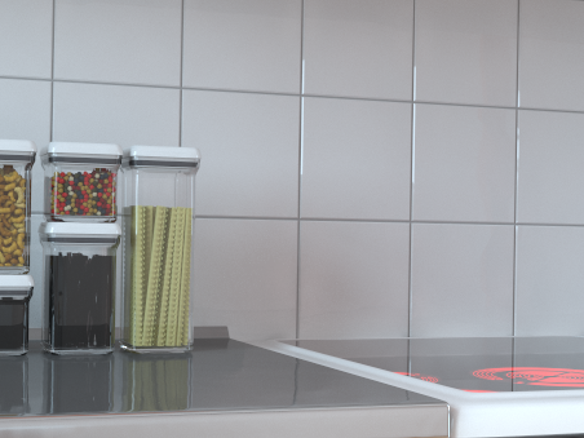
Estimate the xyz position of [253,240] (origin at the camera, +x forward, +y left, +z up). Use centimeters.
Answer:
(170, 6, -3)

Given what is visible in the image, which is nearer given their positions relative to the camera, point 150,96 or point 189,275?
point 189,275

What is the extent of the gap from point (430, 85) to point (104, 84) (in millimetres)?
519

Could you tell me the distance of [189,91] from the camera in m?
1.66

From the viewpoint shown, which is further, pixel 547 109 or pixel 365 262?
pixel 547 109

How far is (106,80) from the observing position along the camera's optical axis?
5.32ft

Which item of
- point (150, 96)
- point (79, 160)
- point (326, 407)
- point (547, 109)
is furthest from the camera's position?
point (547, 109)

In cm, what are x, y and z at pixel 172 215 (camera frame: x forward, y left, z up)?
(144, 15, 0)

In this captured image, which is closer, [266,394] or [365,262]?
[266,394]

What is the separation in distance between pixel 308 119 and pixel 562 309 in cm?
54

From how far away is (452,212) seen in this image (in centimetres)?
182

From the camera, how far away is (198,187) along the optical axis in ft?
5.47

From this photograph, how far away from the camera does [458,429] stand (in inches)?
41.8

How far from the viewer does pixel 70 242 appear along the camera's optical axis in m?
1.39

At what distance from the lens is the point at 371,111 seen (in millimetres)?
1768

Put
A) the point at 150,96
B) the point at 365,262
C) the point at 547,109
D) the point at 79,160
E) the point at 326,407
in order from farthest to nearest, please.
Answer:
the point at 547,109, the point at 365,262, the point at 150,96, the point at 79,160, the point at 326,407

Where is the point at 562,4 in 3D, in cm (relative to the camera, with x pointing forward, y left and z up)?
(189, -44, 35)

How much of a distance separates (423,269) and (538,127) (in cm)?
31

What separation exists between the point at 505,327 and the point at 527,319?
0.14 ft

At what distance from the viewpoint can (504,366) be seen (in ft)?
4.51

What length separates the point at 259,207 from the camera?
170 cm

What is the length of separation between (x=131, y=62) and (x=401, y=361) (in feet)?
1.92

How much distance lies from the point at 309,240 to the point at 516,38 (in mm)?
484
